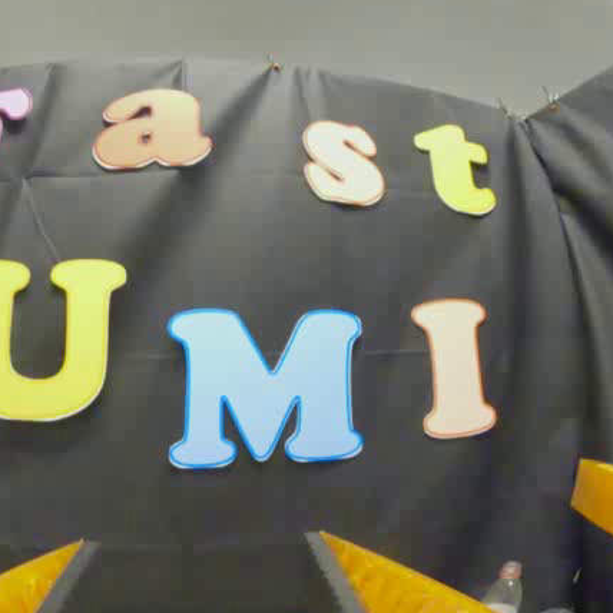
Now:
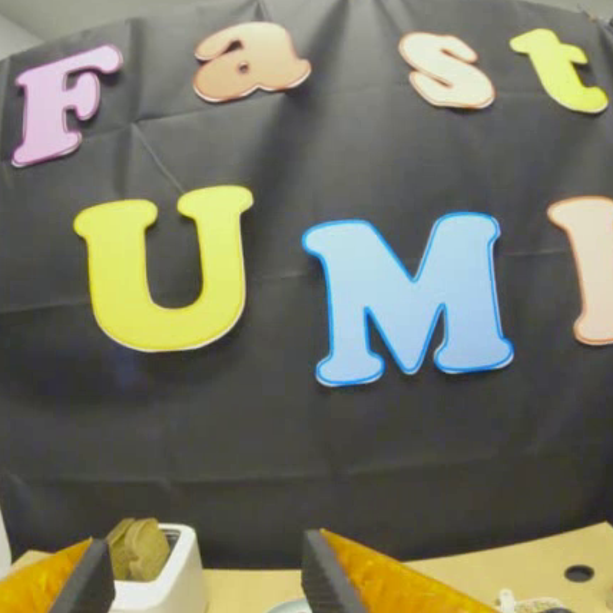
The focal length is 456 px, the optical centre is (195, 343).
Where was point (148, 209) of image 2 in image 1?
[21, 273]
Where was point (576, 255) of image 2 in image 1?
[433, 355]
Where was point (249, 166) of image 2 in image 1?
[129, 242]
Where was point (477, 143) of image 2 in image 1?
[356, 240]
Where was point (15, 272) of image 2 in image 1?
out of view
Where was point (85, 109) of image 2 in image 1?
out of view
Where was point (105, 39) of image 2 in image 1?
[21, 81]
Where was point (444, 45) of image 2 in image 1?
[348, 136]
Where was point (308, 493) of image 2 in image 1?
[154, 564]
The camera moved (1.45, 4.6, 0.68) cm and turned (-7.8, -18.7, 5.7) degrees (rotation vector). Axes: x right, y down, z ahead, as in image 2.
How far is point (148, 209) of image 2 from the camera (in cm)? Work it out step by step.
Same point in image 1: (21, 273)
Lens distortion: too large to triangulate
Depth ≈ 84.7 cm
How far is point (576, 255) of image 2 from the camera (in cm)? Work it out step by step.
Same point in image 1: (433, 355)
Lens distortion: too large to triangulate
Depth ≈ 57.9 cm
